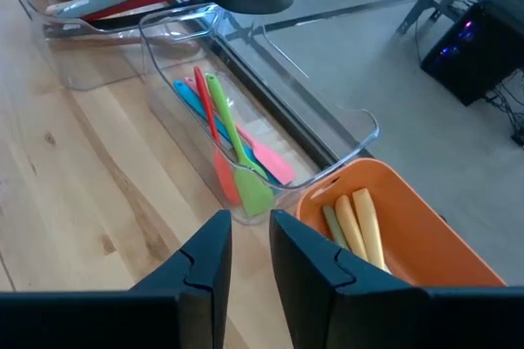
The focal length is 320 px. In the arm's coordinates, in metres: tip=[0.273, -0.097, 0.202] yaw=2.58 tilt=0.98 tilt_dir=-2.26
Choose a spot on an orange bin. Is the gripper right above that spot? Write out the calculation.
Orange bin: pixel (403, 213)
Where the gripper would land: (193, 327)
Gap right in the picture: about 0.220 m
Gap up in the picture: about 0.115 m
Picture right, in the arm's axes = (cos(yaw), sin(yaw)) = (cos(2.58), sin(2.58)) = (-0.846, 0.533)
Picture up, in the arm's axes = (-sin(yaw), cos(yaw)) = (-0.533, -0.846)
Move = gap right * picture right + gap up * picture up = 0.220 * (-0.846, 0.533) + 0.115 * (-0.533, -0.846) = (-0.247, 0.020) m
Target = tip + move = (0.273, -0.097) + (-0.247, 0.020) = (0.026, -0.077) m
Distance to move = sqrt((-0.247)^2 + 0.020^2) = 0.248 m
Lined up (within 0.02 m)? 0.248 >= 0.02, so no
